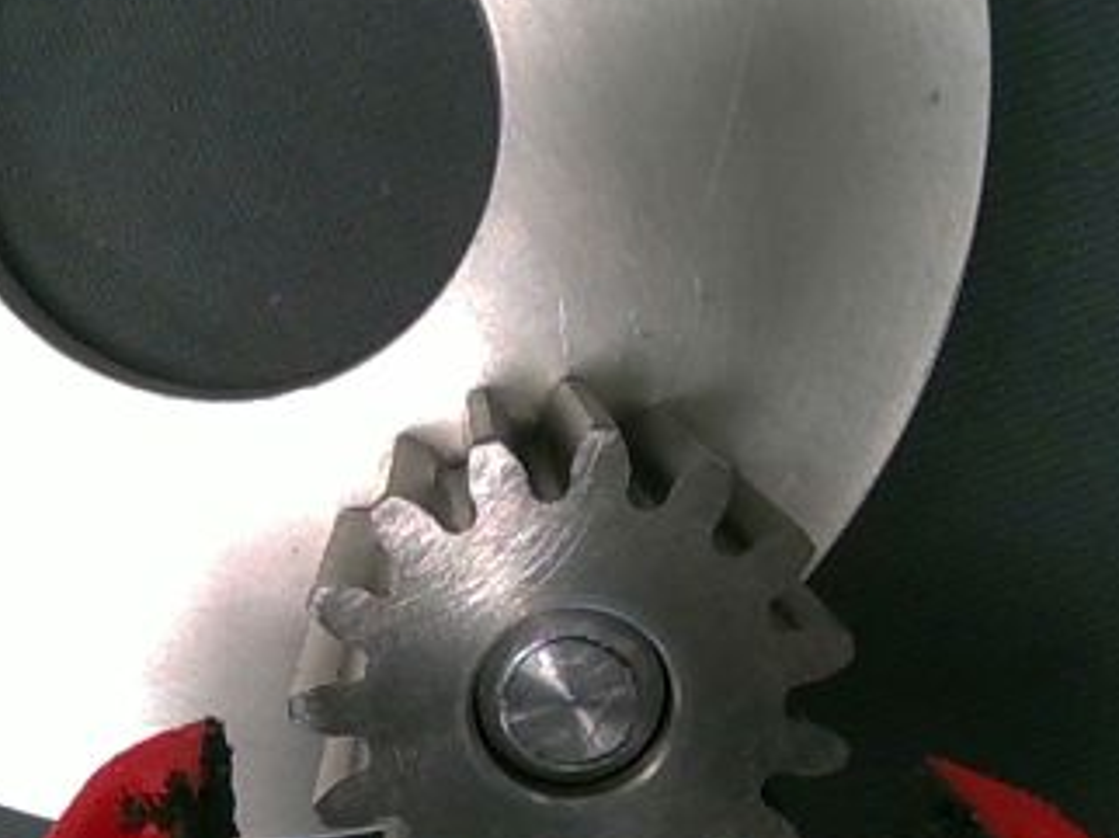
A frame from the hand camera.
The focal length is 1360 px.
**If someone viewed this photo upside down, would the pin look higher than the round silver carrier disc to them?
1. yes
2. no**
1.

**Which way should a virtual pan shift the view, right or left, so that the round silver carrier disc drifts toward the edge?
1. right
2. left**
2.

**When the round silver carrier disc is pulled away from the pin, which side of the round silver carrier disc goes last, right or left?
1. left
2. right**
1.

